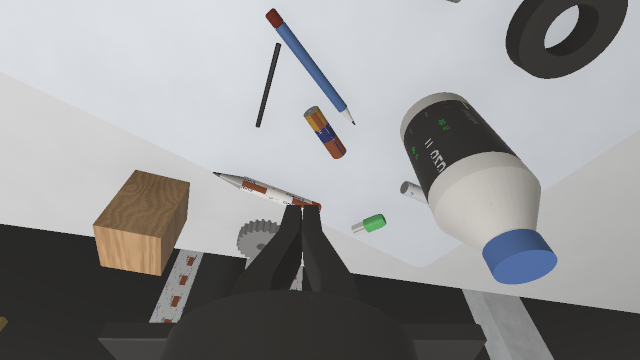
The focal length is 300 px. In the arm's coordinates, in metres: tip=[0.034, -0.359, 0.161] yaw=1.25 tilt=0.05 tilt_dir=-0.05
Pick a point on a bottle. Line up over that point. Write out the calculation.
Bottle: pixel (477, 186)
Spot straight below the gripper: (308, 118)
Offset right in the image ≈ 0.096 m
Offset up in the image ≈ 0.006 m, ignoring height (the point only appears below the landing spot because of the viewpoint)
Image right, in the arm's axes = (cos(yaw), sin(yaw)) = (cos(1.25), sin(1.25)) = (0.315, 0.949)
Image up, in the arm's axes = (-sin(yaw), cos(yaw)) = (-0.949, 0.315)
Move = offset right · image right + offset up · image up = 0.096 · (0.315, 0.949) + 0.006 · (-0.949, 0.315) = (0.025, 0.093) m
Goal = tip + move = (0.034, -0.359) + (0.025, 0.093) = (0.059, -0.266) m
Length of the move = √(0.025² + 0.093²) = 0.096 m
Already lined up (within 0.02 m)? 0.096 ≥ 0.02, so no
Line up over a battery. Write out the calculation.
Battery: pixel (325, 132)
Spot straight below the gripper: (308, 118)
Offset right in the image ≈ 0.014 m
Offset up in the image ≈ -0.013 m
Image right, in the arm's axes = (cos(yaw), sin(yaw)) = (cos(1.25), sin(1.25)) = (0.315, 0.949)
Image up, in the arm's axes = (-sin(yaw), cos(yaw)) = (-0.949, 0.315)
Move = offset right · image right + offset up · image up = 0.014 · (0.315, 0.949) + (-0.013) · (-0.949, 0.315) = (0.017, 0.009) m
Goal = tip + move = (0.034, -0.359) + (0.017, 0.009) = (0.051, -0.350) m
Length of the move = √(0.017² + 0.009²) = 0.019 m
Already lined up (within 0.02 m)? 0.019 < 0.02, so yes
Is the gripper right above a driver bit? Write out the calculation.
Driver bit: pixel (268, 84)
Spot straight below the gripper: (308, 118)
Offset right in the image ≈ -0.031 m
Offset up in the image ≈ 0.024 m
Image right, in the arm's axes = (cos(yaw), sin(yaw)) = (cos(1.25), sin(1.25)) = (0.315, 0.949)
Image up, in the arm's axes = (-sin(yaw), cos(yaw)) = (-0.949, 0.315)
Move = offset right · image right + offset up · image up = -0.031 · (0.315, 0.949) + 0.024 · (-0.949, 0.315) = (-0.033, -0.022) m
Goal = tip + move = (0.034, -0.359) + (-0.033, -0.022) = (0.001, -0.381) m
Length of the move = √((-0.033)² + (-0.022)²) = 0.040 m
Lined up (within 0.02 m)? 0.040 ≥ 0.02, so no
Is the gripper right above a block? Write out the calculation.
Block: pixel (142, 223)
Spot straight below the gripper: (308, 118)
Offset right in the image ≈ -0.142 m
Offset up in the image ≈ -0.071 m
Image right, in the arm's axes = (cos(yaw), sin(yaw)) = (cos(1.25), sin(1.25)) = (0.315, 0.949)
Image up, in the arm's axes = (-sin(yaw), cos(yaw)) = (-0.949, 0.315)
Move = offset right · image right + offset up · image up = -0.142 · (0.315, 0.949) + (-0.071) · (-0.949, 0.315) = (0.023, -0.157) m
Goal = tip + move = (0.034, -0.359) + (0.023, -0.157) = (0.057, -0.516) m
Length of the move = √(0.023² + (-0.157)²) = 0.159 m
Lined up (within 0.02 m)? 0.159 ≥ 0.02, so no
